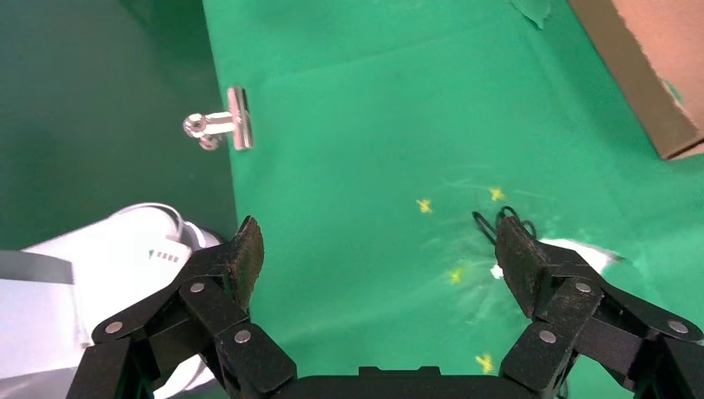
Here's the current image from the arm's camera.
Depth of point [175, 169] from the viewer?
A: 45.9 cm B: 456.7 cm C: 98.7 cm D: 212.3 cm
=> C: 98.7 cm
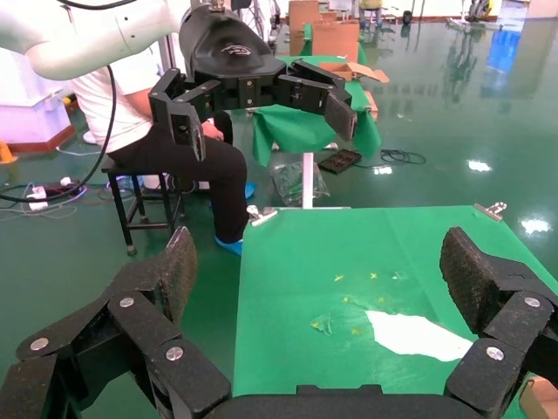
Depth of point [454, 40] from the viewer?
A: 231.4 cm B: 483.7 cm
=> B: 483.7 cm
